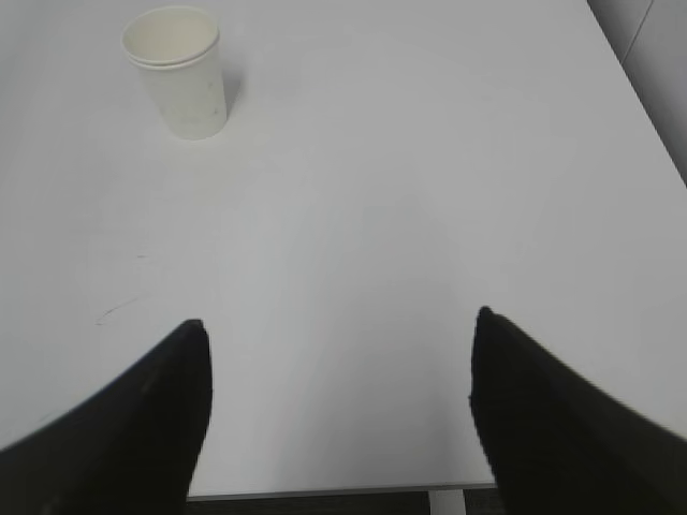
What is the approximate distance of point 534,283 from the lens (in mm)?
378

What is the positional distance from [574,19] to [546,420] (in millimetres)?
576

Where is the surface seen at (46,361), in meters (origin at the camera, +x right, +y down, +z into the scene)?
(-0.195, 0.080, 0.346)

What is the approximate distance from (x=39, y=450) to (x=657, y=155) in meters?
0.49

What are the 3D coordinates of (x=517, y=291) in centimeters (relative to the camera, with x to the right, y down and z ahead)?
(12.2, 3.8, 37.4)

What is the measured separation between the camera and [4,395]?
0.33m

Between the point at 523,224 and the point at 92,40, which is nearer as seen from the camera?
the point at 523,224

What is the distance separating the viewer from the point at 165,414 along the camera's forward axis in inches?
3.63

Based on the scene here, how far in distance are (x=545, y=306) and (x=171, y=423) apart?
32.2 centimetres

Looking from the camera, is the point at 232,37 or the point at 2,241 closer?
the point at 2,241

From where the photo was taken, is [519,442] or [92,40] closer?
[519,442]

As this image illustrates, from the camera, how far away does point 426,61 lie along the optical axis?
1.705ft

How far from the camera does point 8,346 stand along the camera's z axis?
0.35 m

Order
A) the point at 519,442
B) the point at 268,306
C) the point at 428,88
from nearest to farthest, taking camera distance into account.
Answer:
the point at 519,442 < the point at 268,306 < the point at 428,88

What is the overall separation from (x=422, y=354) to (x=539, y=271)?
11.0cm

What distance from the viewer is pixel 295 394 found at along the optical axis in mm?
333

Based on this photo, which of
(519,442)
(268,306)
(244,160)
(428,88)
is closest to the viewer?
(519,442)

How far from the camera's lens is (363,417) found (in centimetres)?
32.5

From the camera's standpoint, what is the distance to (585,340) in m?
0.35

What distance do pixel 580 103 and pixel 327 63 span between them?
9.42 inches

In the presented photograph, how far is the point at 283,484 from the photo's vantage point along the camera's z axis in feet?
1.00

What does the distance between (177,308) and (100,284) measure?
6.1cm

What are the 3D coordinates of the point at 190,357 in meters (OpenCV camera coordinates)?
(-0.032, 0.024, 0.107)
